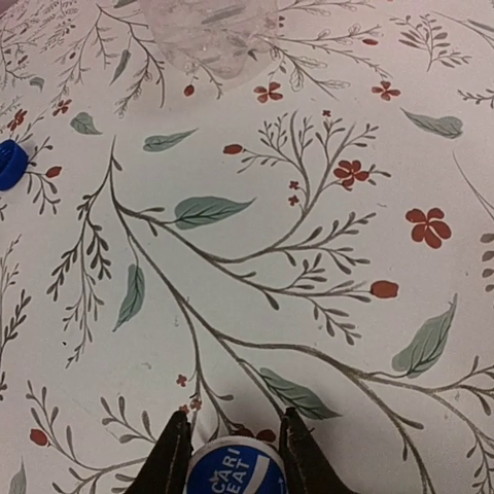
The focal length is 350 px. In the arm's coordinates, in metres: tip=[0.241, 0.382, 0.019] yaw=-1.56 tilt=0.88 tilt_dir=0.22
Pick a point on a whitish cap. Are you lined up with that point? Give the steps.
Whitish cap: at (235, 470)
Spot straight below the gripper: (244, 420)
Gap right in the picture ≈ 0.003 m
Gap up in the picture ≈ -0.012 m
Picture right, in the arm's axes = (cos(yaw), sin(yaw)) = (cos(-1.56), sin(-1.56)) = (0.011, -1.000)
Picture up, in the arm's axes = (-sin(yaw), cos(yaw)) = (1.000, 0.011)
Move = gap right × picture right + gap up × picture up = 0.003 × (0.011, -1.000) + (-0.012) × (1.000, 0.011) = (-0.012, -0.003) m
Goal = tip + move = (0.241, 0.382) + (-0.012, -0.003) = (0.229, 0.379) m
Distance to move = √((-0.012)² + (-0.003)²) = 0.012 m
Lined up (within 0.02 m)? 0.012 < 0.02, so yes
